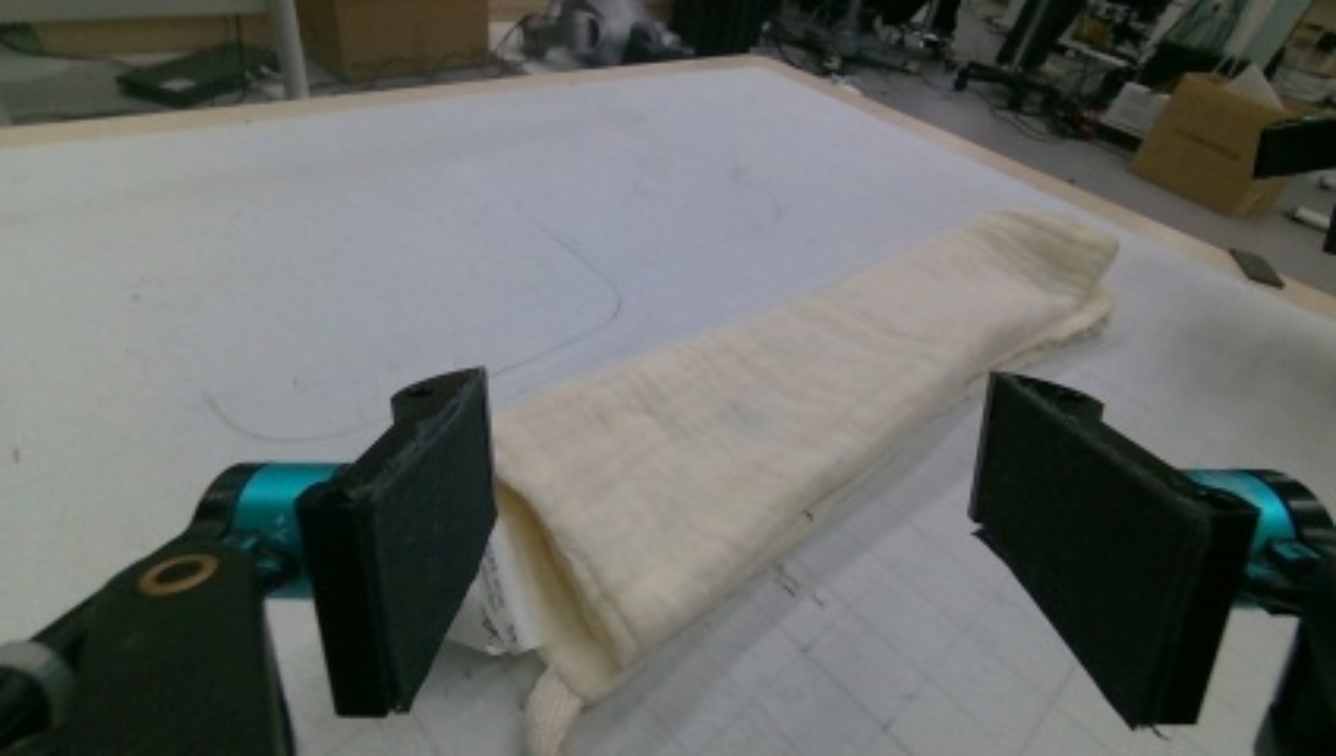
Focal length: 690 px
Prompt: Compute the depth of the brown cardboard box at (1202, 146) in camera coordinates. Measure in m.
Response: 2.479 m

